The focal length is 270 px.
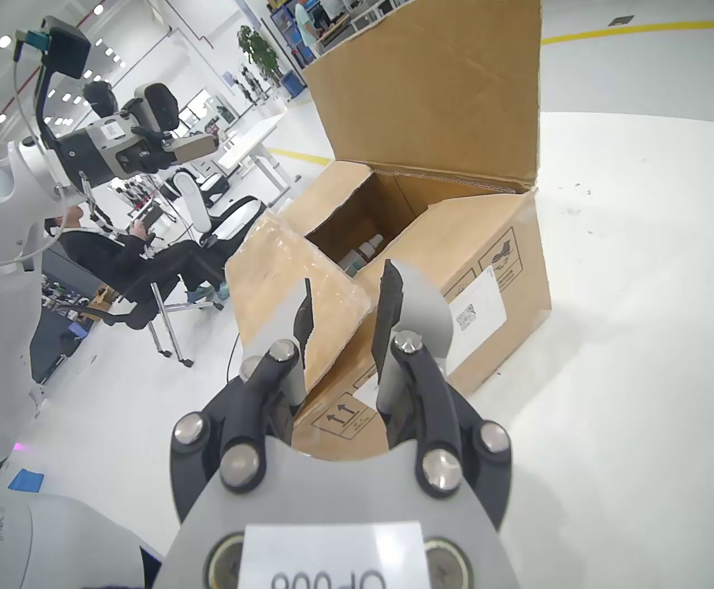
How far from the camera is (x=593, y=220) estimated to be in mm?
279

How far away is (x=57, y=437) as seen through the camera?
2.440 m

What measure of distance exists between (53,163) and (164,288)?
1892 millimetres

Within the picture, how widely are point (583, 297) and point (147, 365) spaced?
2.869 m

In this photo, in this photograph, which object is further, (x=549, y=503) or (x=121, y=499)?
(x=121, y=499)

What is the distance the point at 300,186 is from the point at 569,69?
222.5 centimetres

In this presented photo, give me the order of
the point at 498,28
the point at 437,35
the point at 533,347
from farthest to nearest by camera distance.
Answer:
the point at 533,347 > the point at 437,35 > the point at 498,28

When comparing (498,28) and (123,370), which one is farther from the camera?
(123,370)

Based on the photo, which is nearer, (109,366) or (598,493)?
(598,493)

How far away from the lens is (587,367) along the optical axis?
0.714 ft

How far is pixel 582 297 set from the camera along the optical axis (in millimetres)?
248

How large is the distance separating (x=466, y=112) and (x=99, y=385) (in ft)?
11.878

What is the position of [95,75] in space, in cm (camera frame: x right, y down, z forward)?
(-464.5, -402.5, 463.2)

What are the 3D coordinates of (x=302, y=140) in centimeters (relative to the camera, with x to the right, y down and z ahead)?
(-56.2, -205.9, 373.0)

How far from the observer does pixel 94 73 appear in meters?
4.610

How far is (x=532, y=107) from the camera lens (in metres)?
0.139

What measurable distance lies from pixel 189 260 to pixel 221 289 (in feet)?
1.037

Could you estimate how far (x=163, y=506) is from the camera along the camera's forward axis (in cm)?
126.7

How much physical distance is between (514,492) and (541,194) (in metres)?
0.344

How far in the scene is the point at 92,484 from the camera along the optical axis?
5.555 ft

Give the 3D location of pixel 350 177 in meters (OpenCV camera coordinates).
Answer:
(0.009, -0.133, 0.326)

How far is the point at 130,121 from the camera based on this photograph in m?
0.291

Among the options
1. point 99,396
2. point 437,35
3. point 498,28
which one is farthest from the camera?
point 99,396
